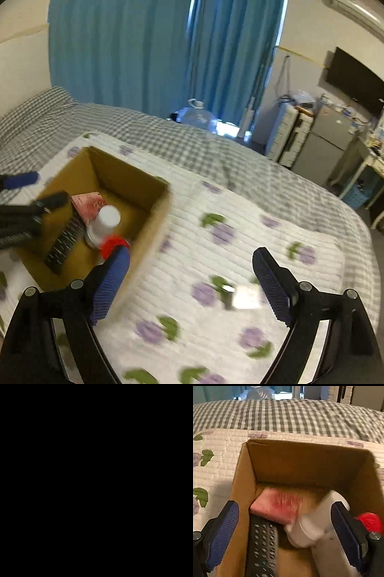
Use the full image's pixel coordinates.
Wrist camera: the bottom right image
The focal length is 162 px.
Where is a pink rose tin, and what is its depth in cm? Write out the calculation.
Pixel: (277, 508)
Opposite edges: (257, 497), (298, 512)
Apparent span = sqrt((298 - 257)**2 + (512 - 497)**2) = 44 px
Real span ~ 7.3 cm
Depth = focal length * real span / apparent span = 162 * 7.3 / 44 = 26.9 cm
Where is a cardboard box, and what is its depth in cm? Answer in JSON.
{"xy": [311, 463], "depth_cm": 25.1}
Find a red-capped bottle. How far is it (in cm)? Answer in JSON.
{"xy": [370, 522], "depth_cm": 16.2}
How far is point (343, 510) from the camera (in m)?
0.100
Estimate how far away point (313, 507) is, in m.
0.273
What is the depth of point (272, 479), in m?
0.295
